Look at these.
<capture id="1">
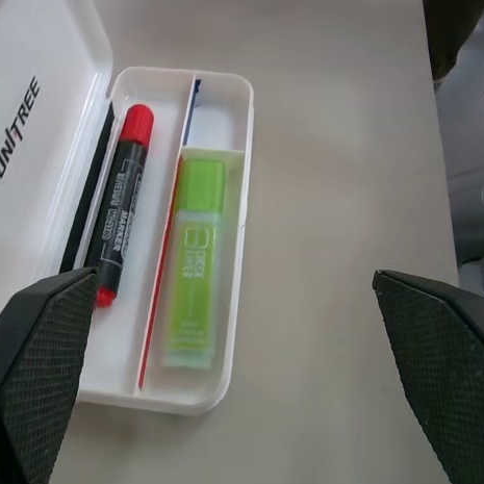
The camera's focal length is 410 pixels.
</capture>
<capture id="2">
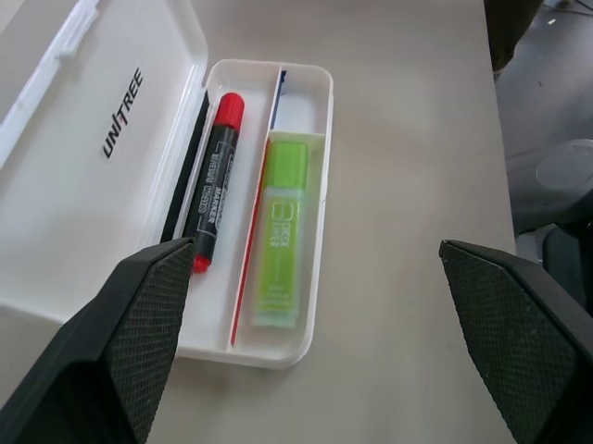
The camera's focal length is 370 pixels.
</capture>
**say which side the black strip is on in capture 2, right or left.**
left

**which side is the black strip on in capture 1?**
left

